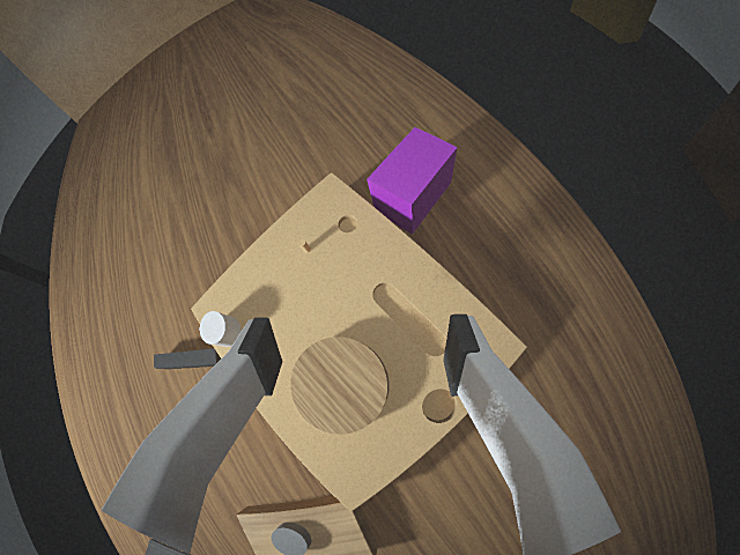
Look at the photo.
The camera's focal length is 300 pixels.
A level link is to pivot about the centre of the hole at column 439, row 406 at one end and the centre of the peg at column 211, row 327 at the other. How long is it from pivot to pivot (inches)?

5.6 inches

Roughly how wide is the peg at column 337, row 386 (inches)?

2.2 inches

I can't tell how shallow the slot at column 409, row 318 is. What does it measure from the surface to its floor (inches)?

0.2 inches

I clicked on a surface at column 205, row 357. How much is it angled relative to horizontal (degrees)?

0 degrees

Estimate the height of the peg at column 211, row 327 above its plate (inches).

0.8 inches

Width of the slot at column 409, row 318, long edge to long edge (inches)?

0.6 inches

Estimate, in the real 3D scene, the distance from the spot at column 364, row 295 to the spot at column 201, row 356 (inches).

5.3 inches

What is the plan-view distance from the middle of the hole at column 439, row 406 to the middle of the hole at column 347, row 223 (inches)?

5.0 inches

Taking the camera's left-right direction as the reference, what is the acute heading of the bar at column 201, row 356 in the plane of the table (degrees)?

9 degrees

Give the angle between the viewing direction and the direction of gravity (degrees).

18 degrees

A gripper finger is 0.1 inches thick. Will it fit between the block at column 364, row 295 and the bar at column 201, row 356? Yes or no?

Yes

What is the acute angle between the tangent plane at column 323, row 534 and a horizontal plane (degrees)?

0 degrees

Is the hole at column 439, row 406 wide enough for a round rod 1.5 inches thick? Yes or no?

No

